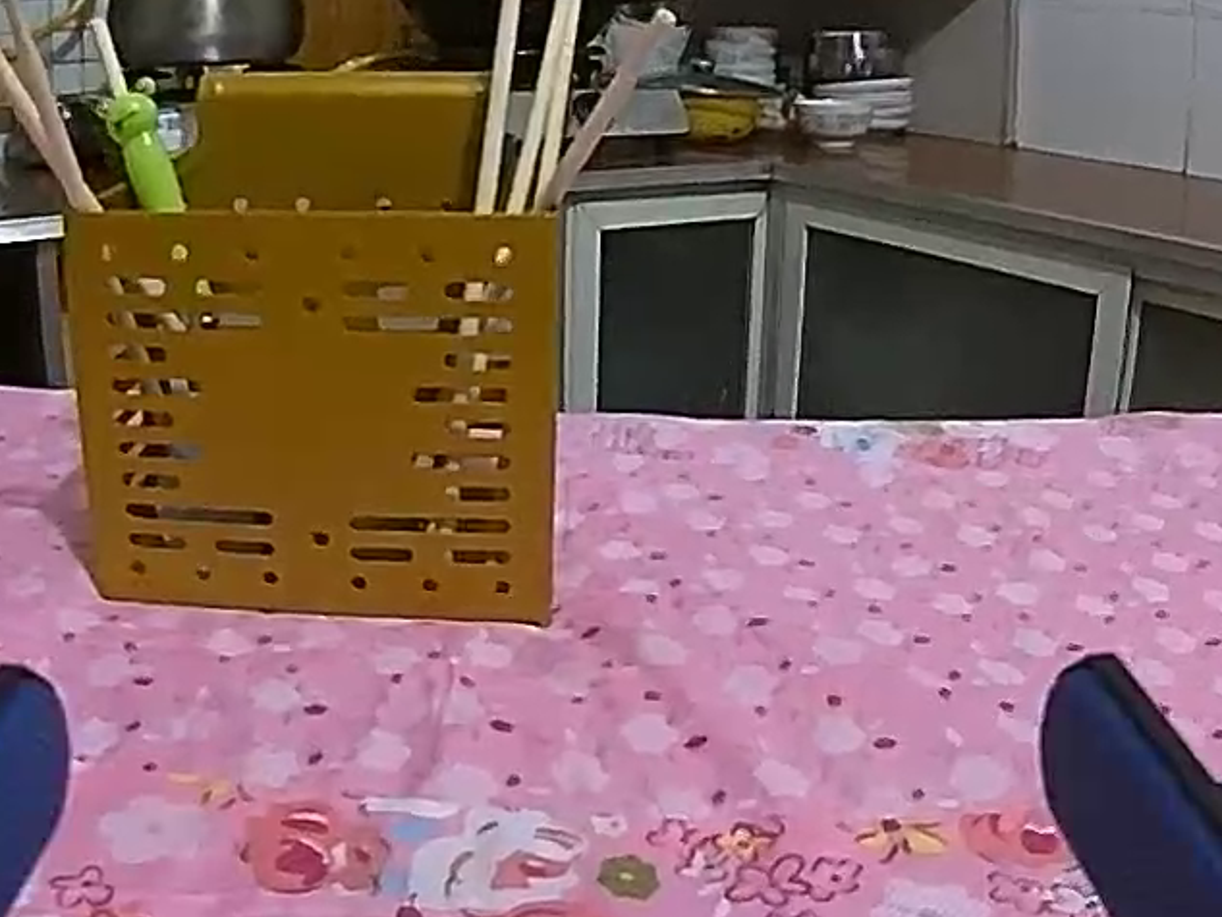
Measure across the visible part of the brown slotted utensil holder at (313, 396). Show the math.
Real size ≈ 15.1 cm
Edges: (77, 404), (554, 418)
Apparent size = √((554 - 77)² + (418 - 404)²) = 477 px
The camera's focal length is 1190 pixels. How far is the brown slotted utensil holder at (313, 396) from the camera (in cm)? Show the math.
Depth = focal length · real size / apparent size = 1190 · 15.1 / 477 = 37.7 cm
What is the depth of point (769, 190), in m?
1.526
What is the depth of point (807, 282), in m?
1.508
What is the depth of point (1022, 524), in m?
0.436
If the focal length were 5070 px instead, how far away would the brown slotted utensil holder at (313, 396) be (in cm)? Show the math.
Depth = focal length · real size / apparent size = 5070 · 15.1 / 477 = 160.5 cm
